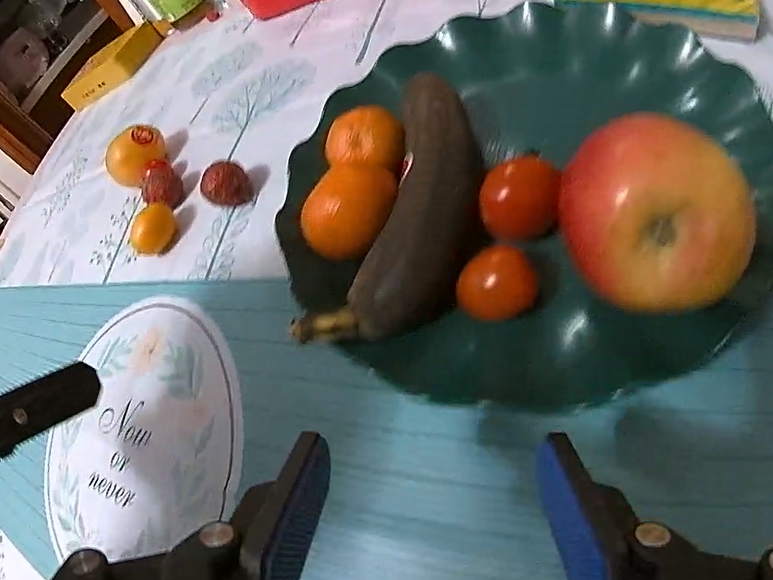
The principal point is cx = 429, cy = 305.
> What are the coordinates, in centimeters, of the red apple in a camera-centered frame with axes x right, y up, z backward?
(6.7, 3.4, -12.8)
